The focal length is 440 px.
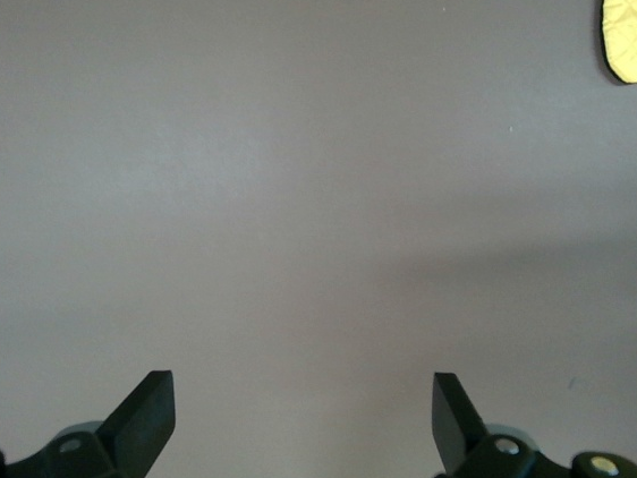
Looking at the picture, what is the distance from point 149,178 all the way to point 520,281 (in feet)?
1.781

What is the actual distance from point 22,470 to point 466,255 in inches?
22.72

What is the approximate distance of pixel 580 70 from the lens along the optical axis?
1.871ft

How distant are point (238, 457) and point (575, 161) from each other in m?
0.649

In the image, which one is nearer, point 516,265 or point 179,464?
point 516,265

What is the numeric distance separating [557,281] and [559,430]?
0.229 metres

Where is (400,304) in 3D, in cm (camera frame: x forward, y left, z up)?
(62.5, -11.8, -9.3)

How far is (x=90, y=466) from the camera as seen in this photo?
4.00 inches

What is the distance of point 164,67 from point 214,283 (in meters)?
0.305

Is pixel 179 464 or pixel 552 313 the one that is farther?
pixel 179 464

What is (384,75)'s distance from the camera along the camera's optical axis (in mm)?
583

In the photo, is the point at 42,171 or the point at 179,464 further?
the point at 179,464

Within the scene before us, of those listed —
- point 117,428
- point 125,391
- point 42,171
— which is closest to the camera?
point 117,428

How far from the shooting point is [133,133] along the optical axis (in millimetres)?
609

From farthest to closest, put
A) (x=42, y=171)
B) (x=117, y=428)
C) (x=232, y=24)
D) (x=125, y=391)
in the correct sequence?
(x=125, y=391) → (x=42, y=171) → (x=232, y=24) → (x=117, y=428)

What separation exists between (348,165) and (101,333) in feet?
1.426

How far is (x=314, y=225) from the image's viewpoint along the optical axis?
614mm

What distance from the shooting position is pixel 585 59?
568mm

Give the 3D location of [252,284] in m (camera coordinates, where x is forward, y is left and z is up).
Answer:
(0.631, 0.094, -0.065)

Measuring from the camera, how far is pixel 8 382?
669mm

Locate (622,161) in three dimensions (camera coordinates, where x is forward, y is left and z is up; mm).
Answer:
(584, -418, 107)

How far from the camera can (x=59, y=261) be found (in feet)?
2.097

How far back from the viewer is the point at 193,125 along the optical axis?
0.603m
